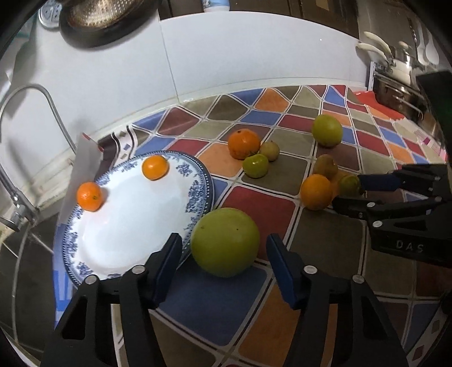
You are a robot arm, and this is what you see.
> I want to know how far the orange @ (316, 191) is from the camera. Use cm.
14.0cm
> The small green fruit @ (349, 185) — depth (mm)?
142mm
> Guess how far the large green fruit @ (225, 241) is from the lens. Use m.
0.102m
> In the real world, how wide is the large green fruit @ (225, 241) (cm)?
4.6cm
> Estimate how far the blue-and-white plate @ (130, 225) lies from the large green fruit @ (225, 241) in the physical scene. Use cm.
12.8cm
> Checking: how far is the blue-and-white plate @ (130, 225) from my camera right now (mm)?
173mm
